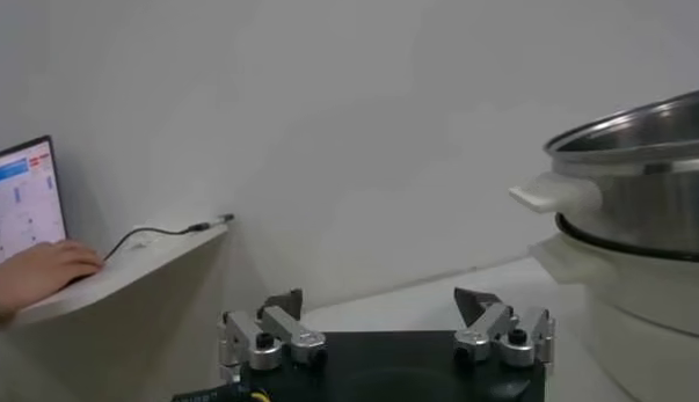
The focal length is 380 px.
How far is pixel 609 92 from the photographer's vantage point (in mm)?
590

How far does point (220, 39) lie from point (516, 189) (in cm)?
57.7

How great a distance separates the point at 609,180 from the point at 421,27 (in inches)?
18.05

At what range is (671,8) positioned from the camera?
55.1 cm

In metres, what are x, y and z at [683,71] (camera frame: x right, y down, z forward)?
(0.509, -0.198, 0.566)

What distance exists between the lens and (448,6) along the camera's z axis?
0.605m

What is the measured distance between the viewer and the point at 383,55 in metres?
0.637

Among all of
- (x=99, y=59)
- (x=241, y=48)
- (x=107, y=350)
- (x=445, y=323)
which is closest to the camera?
(x=445, y=323)

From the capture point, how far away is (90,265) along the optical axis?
0.515m

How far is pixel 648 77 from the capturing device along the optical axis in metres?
0.576

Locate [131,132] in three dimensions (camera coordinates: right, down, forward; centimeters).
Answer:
(-42.2, -13.2, 74.5)

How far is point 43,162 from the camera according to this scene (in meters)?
0.759

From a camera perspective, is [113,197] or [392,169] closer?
[392,169]

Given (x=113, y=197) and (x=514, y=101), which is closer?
(x=514, y=101)

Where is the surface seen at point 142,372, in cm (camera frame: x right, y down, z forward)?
(-46.7, 38.6, 85.8)

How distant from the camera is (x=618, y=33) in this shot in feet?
1.871

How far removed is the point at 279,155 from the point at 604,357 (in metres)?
0.559

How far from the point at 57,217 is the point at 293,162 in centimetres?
47.6

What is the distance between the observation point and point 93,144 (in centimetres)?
76.5

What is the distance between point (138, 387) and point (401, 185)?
29.76 inches

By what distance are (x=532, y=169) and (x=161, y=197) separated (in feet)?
2.276

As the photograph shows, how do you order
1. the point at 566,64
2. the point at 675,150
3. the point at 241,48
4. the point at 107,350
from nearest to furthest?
the point at 675,150 → the point at 566,64 → the point at 241,48 → the point at 107,350

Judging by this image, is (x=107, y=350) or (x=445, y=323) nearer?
(x=445, y=323)
